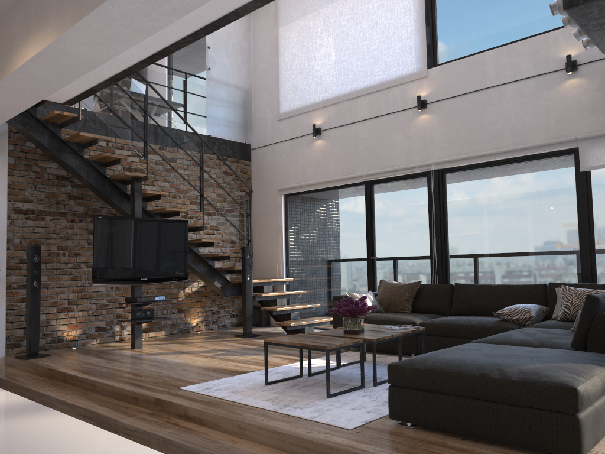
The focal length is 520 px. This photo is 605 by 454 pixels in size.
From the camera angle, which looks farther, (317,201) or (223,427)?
(317,201)

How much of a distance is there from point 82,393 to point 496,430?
330cm

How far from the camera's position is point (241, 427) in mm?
3087

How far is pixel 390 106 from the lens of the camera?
6815 millimetres

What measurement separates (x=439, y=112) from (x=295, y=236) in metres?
2.87

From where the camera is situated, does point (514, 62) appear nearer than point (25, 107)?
No

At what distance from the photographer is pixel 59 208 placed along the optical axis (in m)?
6.31

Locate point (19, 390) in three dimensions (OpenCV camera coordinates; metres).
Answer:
(-2.55, 1.40, 4.72)

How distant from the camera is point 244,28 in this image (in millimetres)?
8619

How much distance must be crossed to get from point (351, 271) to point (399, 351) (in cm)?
310

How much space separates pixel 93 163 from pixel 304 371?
11.6 ft

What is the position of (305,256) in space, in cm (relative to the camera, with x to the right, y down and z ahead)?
(5, 32, 784)

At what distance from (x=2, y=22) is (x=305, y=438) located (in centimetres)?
339

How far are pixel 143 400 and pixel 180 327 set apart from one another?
3672 mm

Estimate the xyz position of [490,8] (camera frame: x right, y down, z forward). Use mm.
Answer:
(2158, -2596, 6008)

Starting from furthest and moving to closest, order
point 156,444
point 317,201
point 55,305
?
point 317,201 > point 55,305 > point 156,444

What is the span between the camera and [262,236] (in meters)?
8.40

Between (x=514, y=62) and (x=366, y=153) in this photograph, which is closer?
(x=514, y=62)

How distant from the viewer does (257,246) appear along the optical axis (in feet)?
27.8

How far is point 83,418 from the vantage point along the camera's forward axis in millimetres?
3858

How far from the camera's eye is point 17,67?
3381 millimetres

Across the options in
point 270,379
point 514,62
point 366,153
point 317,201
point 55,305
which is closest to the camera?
point 270,379

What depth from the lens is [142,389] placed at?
3985 mm
